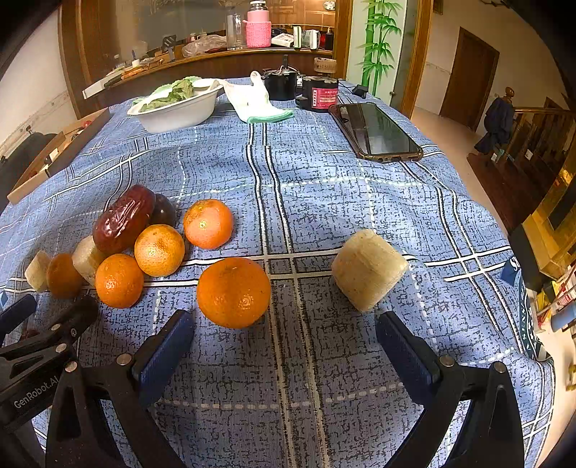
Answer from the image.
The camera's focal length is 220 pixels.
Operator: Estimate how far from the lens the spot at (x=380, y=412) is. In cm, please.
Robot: 8.0
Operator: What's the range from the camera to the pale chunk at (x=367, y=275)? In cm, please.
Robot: 9.8
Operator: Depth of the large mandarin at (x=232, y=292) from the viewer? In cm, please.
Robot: 9.3
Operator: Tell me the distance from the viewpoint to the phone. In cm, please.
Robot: 22.5
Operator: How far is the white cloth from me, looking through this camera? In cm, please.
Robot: 26.0
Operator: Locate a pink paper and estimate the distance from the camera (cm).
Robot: No pink paper in view.
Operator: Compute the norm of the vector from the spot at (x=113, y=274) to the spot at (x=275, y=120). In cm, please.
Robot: 25.4
